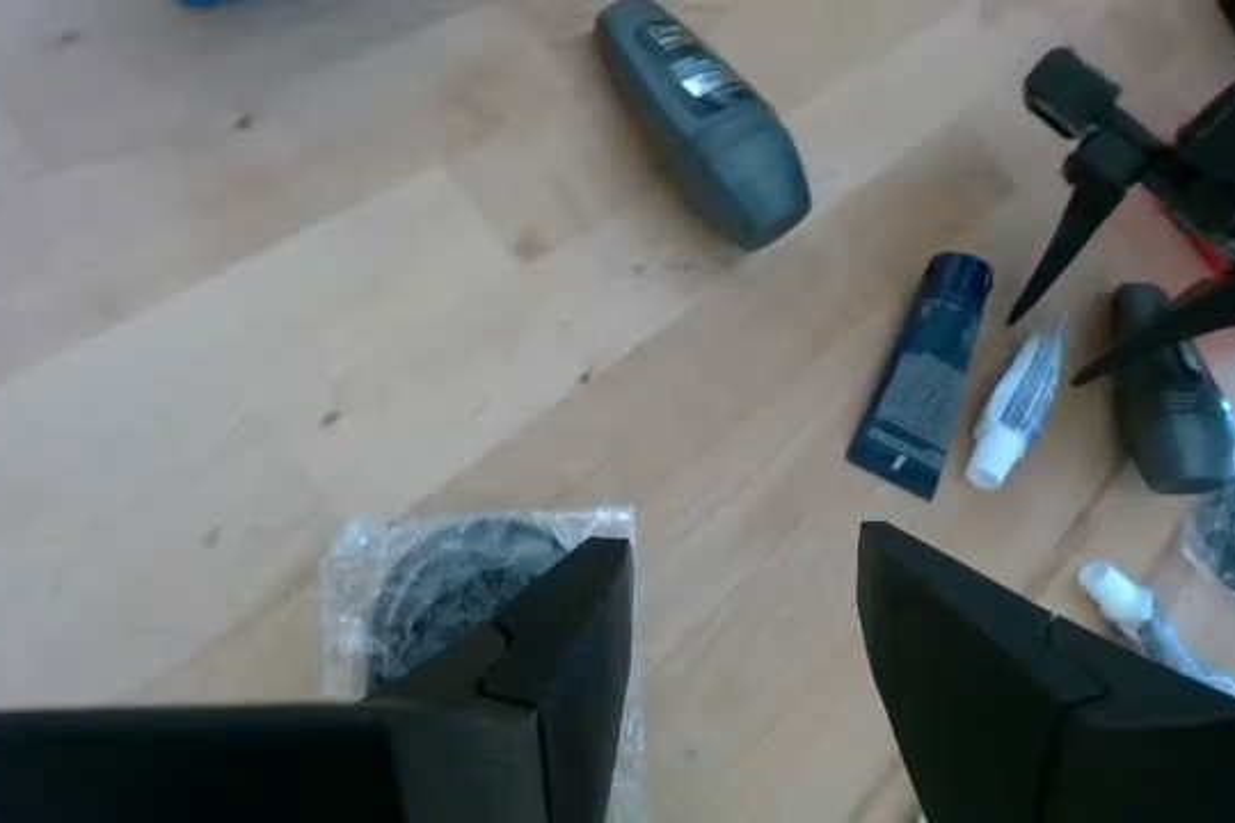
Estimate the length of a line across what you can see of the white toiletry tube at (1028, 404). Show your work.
Real size ≈ 2.6 cm
Edges: (995, 388), (1048, 415)
Apparent size = √((1048 - 995)² + (415 - 388)²) = 59 px
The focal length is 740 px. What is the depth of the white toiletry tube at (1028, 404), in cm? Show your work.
Distance = focal length × real size / apparent size = 740 × 2.6 / 59 = 32.6 cm
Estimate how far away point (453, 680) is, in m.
0.063
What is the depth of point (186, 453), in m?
0.216
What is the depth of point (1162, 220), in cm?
42.7
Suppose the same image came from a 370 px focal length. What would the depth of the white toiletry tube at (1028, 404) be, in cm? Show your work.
Distance = focal length × real size / apparent size = 370 × 2.6 / 59 = 16.3 cm
